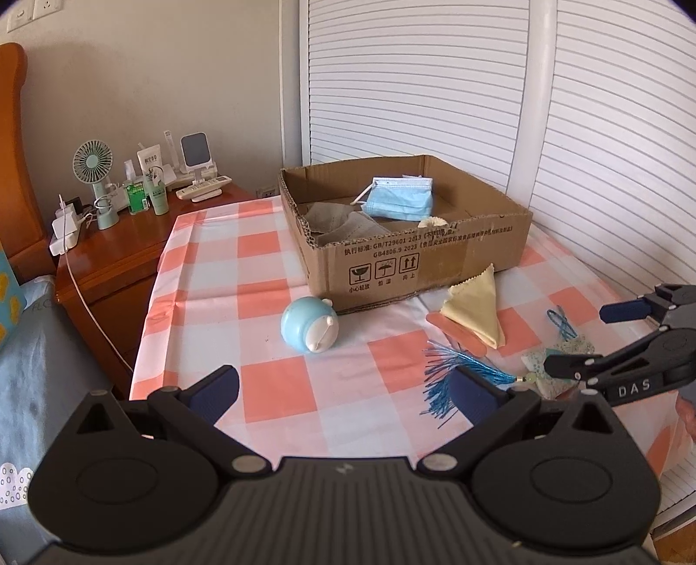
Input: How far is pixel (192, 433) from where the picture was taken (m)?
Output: 0.068 m.
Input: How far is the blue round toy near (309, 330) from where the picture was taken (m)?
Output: 0.244 m.
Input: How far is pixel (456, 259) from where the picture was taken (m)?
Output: 0.312 m.
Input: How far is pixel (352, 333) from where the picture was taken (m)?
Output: 0.290 m.
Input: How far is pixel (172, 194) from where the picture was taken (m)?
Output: 0.718 m.
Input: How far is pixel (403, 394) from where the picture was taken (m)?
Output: 0.239 m.
